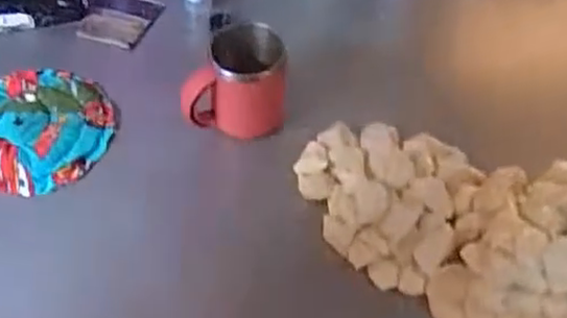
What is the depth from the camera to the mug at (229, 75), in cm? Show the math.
Edges: (237, 21), (237, 139)
Physical size across the view ≈ 13.2 cm
Size in the image = 139 - 21 = 118 px
Focal length ≈ 710 px
Distance from the camera = focal length × physical size / size in the image = 710 × 13.2 / 118 = 79.4 cm
